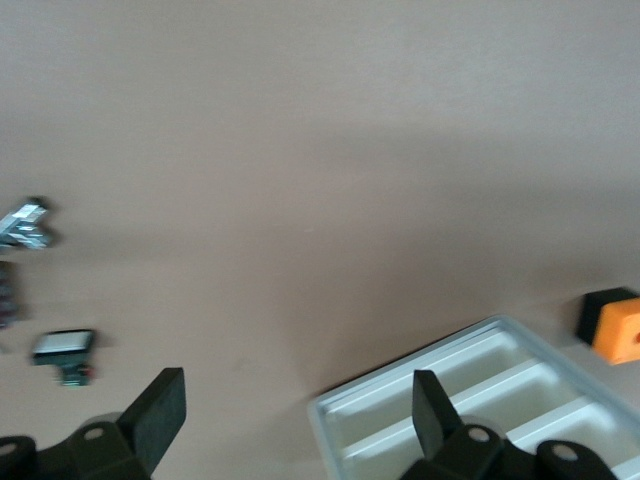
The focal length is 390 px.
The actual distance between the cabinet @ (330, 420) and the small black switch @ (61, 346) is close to 304 millimeters.
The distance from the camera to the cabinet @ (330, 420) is 470 millimeters.
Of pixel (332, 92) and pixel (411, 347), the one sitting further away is pixel (411, 347).
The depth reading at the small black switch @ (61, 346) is 378 millimeters.
